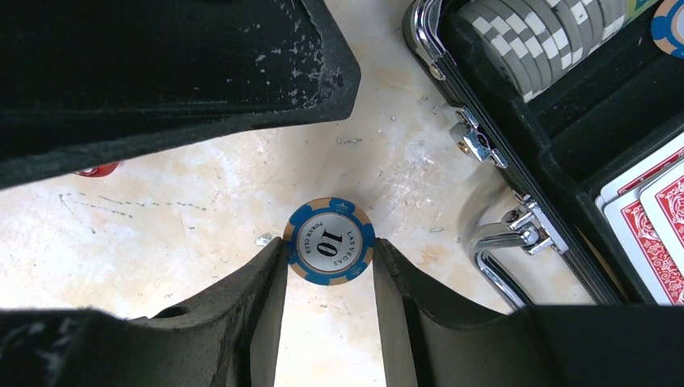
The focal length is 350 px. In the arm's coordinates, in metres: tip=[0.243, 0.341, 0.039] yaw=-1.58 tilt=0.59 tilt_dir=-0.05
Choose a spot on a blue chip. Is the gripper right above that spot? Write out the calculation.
Blue chip: pixel (328, 235)
Where the gripper would land: (333, 243)
Offset right in the picture ~ -0.001 m
Offset up in the picture ~ 0.004 m
Picture right, in the arm's axes = (cos(yaw), sin(yaw)) = (cos(-1.58), sin(-1.58)) = (-0.009, -1.000)
Picture up, in the arm's axes = (-sin(yaw), cos(yaw)) = (1.000, -0.009)
Move = offset right * picture right + offset up * picture up = -0.001 * (-0.009, -1.000) + 0.004 * (1.000, -0.009) = (0.004, 0.001) m
New position = tip + move = (0.243, 0.341) + (0.004, 0.001) = (0.247, 0.342) m
Length of the move = sqrt(0.004**2 + 0.001**2) = 0.004 m
Lined up (within 0.02 m)? 0.004 < 0.02, so yes
